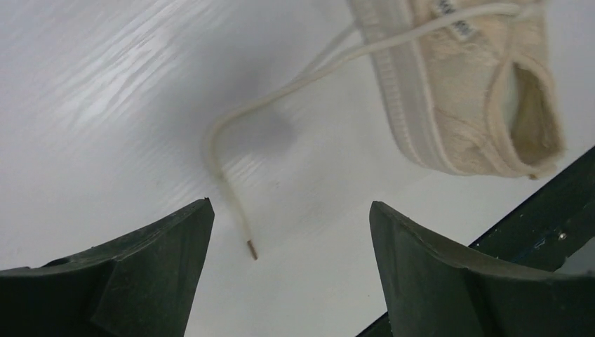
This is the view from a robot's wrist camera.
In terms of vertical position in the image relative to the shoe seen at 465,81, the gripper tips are further down.
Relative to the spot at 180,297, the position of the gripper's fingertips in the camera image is higher.
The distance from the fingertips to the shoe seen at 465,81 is 4.6 in.
